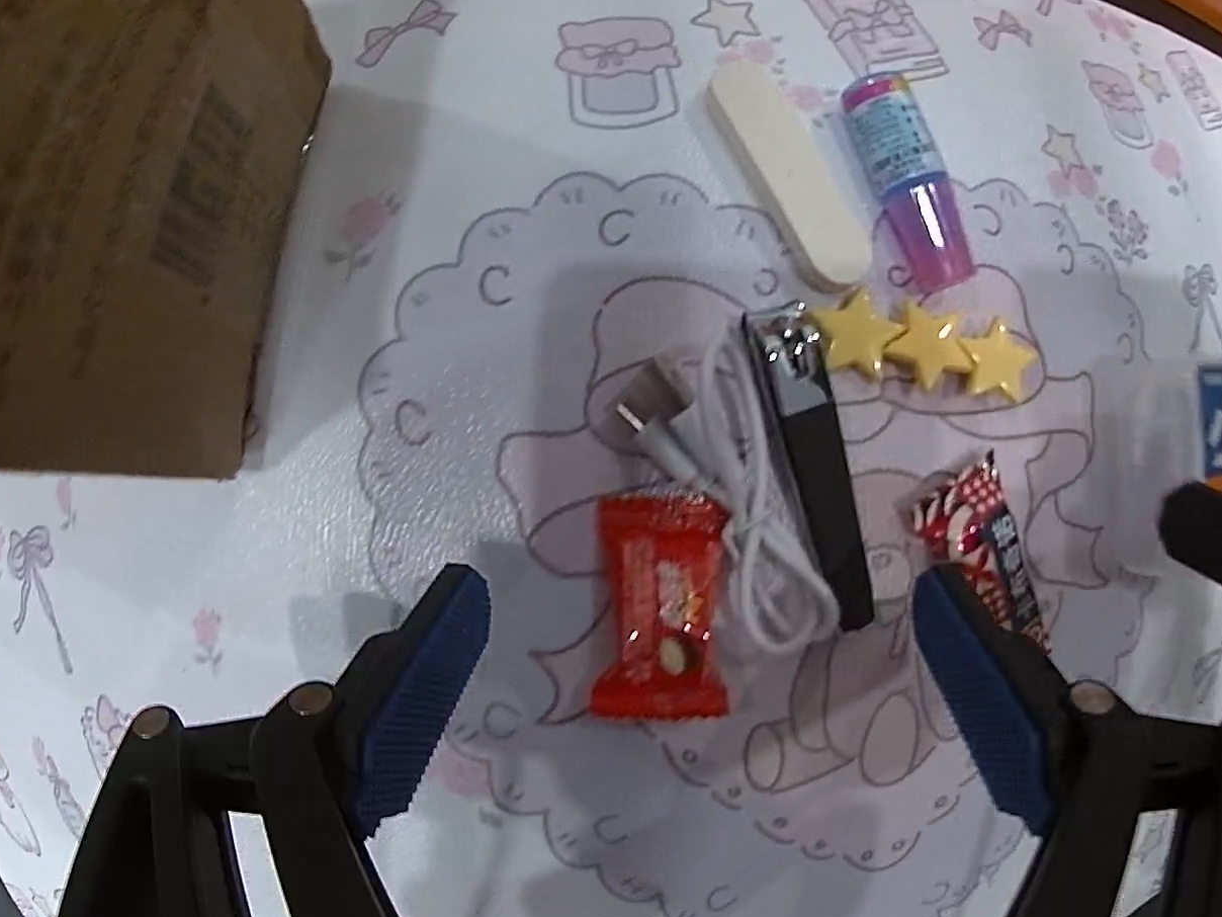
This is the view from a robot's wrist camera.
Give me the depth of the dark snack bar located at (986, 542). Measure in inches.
about 5.4 inches
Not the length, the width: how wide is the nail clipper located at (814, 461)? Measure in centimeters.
about 1.4 centimeters
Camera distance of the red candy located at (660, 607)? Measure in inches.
about 4.7 inches
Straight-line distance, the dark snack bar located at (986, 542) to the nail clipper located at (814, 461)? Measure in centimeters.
about 5.0 centimeters
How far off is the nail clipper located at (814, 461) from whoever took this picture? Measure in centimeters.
about 13.0 centimeters
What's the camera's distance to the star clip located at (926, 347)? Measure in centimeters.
about 14.1 centimeters
